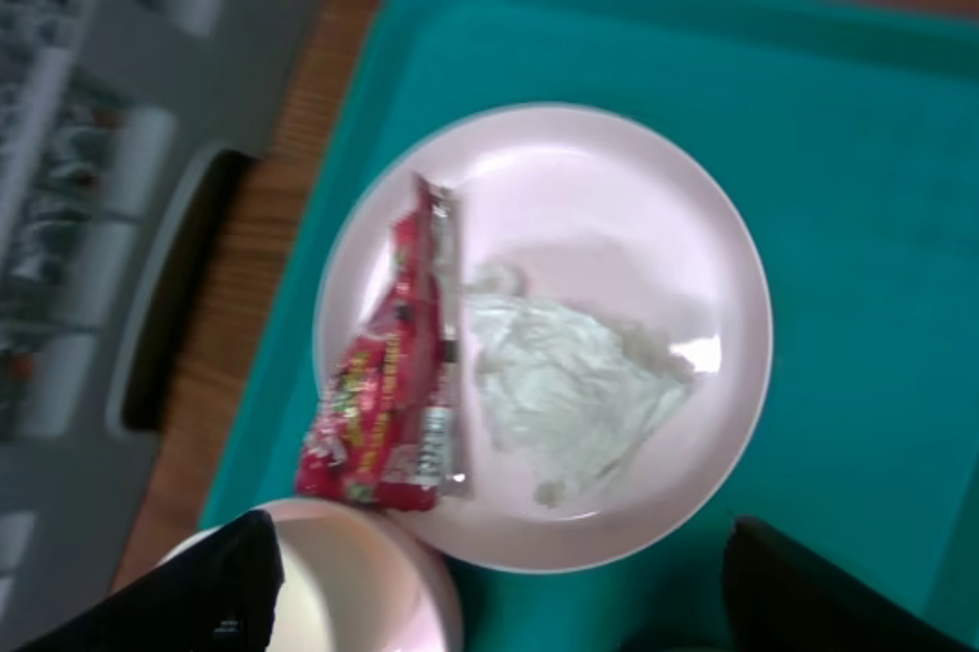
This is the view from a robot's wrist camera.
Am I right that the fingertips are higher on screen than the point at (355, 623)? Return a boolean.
true
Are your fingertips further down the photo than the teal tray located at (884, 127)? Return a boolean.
true
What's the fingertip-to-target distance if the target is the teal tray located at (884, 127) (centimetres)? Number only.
22.8
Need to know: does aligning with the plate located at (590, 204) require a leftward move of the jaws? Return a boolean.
false
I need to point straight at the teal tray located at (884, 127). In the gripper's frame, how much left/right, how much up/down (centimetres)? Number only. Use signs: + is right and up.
14.7, 4.7
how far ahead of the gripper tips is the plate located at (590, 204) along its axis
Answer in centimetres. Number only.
17.5
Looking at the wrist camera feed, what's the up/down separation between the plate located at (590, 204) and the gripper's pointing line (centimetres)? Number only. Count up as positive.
1.5
